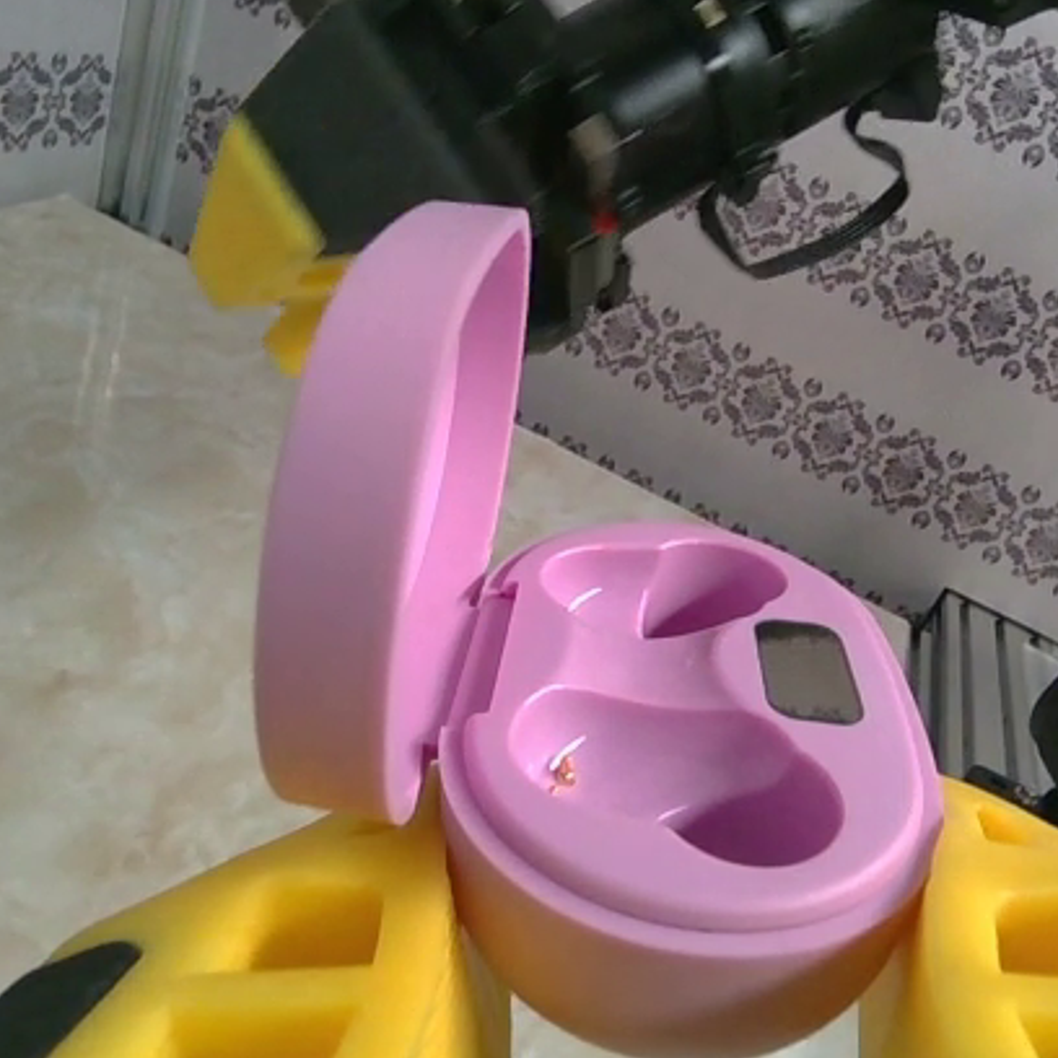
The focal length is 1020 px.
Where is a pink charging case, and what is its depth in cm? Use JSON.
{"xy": [670, 727], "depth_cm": 8.0}
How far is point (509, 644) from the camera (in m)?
0.085
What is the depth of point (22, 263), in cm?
66.2
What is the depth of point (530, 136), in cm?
23.1
